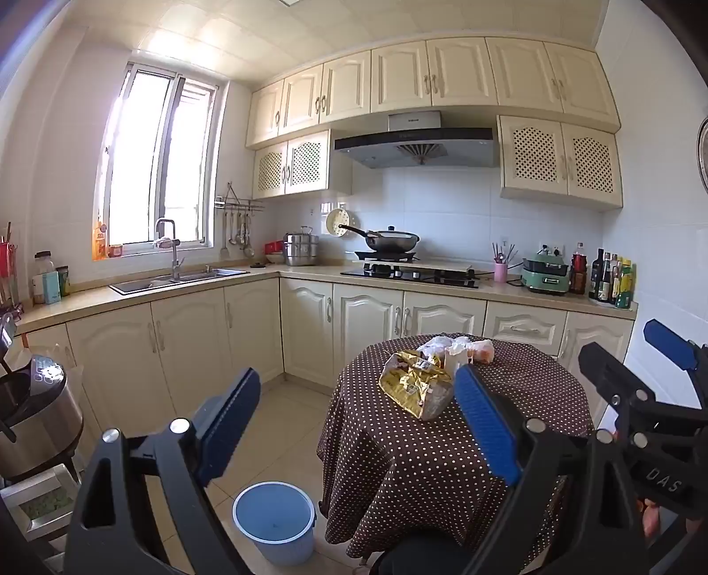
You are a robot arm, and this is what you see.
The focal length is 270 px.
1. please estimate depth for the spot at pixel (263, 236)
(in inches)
~86 in
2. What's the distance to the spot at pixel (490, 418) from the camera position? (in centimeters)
~9 cm
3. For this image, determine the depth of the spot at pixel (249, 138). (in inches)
~72 in
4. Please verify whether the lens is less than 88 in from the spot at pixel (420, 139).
Yes
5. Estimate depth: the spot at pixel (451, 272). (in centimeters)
~147 cm
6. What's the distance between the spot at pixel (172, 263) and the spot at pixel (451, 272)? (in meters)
~1.66 m
